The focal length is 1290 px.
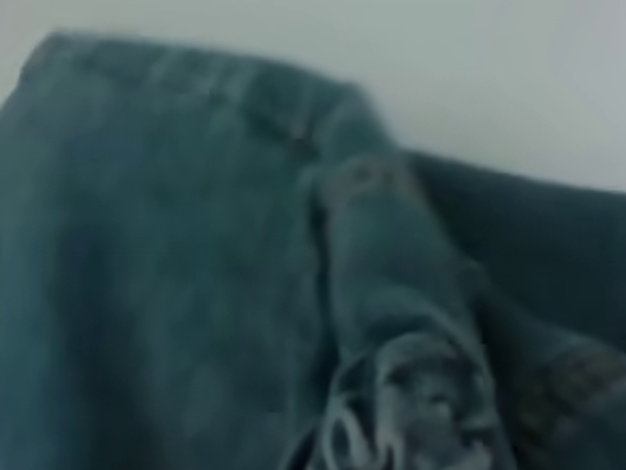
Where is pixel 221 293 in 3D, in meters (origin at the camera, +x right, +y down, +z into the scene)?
(-0.022, 0.014, 0.316)

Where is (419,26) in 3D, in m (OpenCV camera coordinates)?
(0.031, -0.060, 0.372)

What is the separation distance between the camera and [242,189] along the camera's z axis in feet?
1.09

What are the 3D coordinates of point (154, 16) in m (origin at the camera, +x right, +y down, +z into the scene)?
(-0.050, -0.069, 0.403)

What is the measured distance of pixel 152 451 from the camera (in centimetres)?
29.9

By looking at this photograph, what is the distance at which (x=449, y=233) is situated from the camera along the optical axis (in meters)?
0.32

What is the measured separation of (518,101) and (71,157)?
0.12 m

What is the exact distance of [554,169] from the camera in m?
0.33

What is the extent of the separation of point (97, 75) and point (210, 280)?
8.5 centimetres

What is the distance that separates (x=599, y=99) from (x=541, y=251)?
0.173 feet

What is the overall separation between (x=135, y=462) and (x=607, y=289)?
11.5cm

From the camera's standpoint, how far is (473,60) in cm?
35.9

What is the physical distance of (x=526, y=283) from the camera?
0.31 metres

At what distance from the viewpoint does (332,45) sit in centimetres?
37.7

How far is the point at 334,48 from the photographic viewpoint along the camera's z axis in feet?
1.23

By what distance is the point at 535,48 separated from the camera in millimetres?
357

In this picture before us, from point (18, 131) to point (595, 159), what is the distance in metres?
0.16
